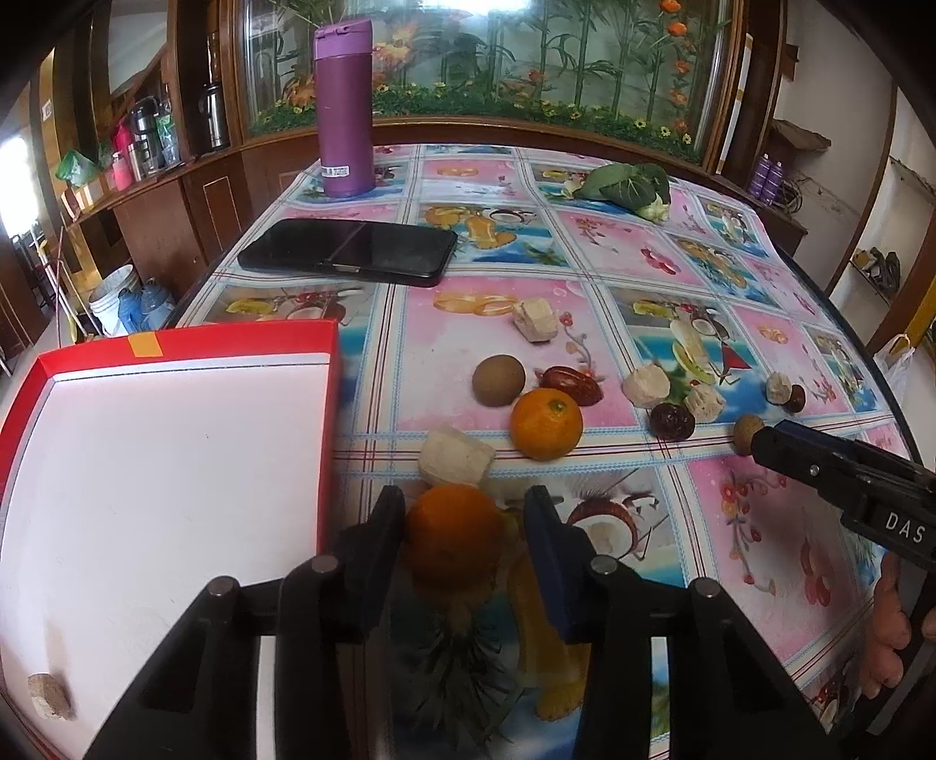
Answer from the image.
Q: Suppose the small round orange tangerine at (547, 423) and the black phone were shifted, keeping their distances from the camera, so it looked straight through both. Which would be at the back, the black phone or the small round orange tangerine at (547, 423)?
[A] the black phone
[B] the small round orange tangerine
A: [A]
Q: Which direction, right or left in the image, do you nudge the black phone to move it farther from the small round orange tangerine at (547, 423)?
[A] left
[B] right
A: [A]
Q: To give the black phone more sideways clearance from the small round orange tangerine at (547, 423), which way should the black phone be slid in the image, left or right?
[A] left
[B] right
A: [A]
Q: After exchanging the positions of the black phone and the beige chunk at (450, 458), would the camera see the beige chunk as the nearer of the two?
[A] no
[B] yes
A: [A]
